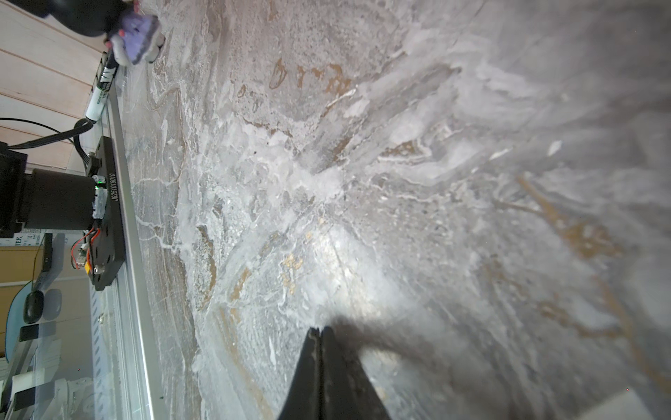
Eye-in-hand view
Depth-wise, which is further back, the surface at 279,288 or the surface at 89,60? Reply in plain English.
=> It would be the surface at 89,60.
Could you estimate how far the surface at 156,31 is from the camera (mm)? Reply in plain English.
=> It's about 258mm away.
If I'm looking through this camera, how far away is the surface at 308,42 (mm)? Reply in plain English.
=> I'd say 123mm.
